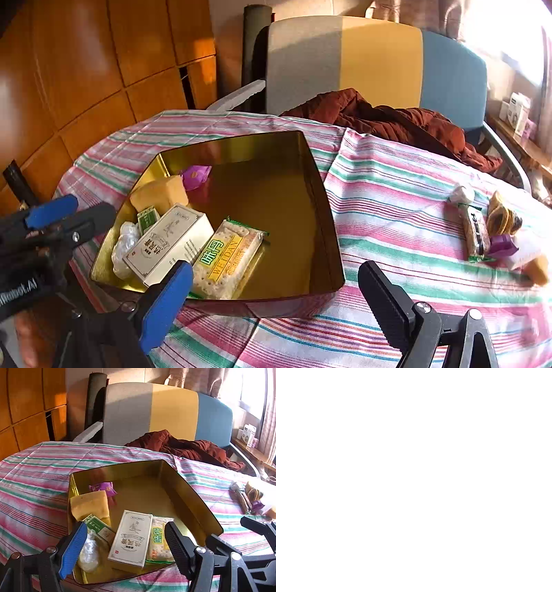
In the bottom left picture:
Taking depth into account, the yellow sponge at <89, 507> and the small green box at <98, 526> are 4.2 cm apart.
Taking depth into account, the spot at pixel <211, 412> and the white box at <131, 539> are 115.3 cm apart.
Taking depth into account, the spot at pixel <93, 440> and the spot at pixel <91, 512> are 98.1 cm apart.
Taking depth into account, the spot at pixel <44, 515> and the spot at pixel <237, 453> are 127.6 cm apart.
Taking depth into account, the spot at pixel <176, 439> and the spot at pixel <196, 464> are 22.1 cm apart.
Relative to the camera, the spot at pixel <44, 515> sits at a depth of 25.7 cm.
